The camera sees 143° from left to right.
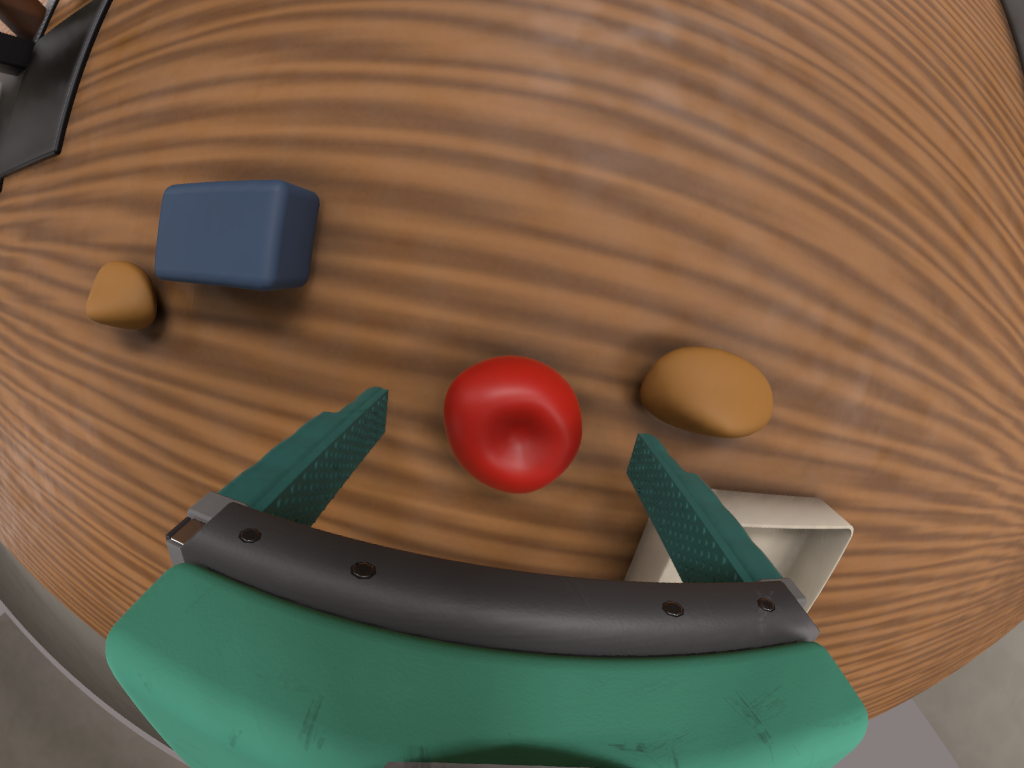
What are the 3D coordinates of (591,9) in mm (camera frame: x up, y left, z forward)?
(236, -50, 180)

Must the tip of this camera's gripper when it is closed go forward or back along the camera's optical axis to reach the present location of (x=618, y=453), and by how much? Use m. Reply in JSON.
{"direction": "forward", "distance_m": 0.046}

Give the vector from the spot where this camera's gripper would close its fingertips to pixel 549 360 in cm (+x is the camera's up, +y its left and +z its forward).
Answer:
(3.9, -2.2, 3.2)

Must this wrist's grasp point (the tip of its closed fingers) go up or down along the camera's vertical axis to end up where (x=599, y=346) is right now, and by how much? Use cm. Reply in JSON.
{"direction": "up", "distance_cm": 4.7}

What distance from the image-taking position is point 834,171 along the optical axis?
20.0 cm

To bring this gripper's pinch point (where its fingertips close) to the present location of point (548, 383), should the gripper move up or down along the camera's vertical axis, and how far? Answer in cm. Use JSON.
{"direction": "up", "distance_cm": 2.5}

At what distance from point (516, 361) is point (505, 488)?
66 mm

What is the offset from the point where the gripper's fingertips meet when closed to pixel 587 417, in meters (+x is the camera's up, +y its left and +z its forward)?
(0.005, -0.046, 0.040)

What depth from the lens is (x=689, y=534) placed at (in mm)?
130

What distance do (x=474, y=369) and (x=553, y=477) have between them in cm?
6.7

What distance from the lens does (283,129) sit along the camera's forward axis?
7.90 inches

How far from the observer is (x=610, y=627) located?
0.202ft

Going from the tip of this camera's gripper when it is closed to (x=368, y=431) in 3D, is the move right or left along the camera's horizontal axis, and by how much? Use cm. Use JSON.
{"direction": "left", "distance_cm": 6.4}

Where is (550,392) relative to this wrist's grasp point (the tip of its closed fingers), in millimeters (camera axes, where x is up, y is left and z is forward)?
(21, -19, -12)

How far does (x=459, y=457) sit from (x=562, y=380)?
0.214 feet

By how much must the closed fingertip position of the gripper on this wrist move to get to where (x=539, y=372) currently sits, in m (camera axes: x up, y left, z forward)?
(0.031, -0.014, -0.008)

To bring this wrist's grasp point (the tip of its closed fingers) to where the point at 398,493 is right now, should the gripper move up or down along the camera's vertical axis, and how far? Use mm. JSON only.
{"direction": "down", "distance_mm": 48}

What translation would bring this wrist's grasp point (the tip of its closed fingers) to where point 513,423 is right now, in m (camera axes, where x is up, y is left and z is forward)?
(0.006, -0.001, -0.007)

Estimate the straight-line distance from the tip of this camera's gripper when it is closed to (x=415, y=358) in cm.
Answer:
7.7

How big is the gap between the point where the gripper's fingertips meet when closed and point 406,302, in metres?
0.098
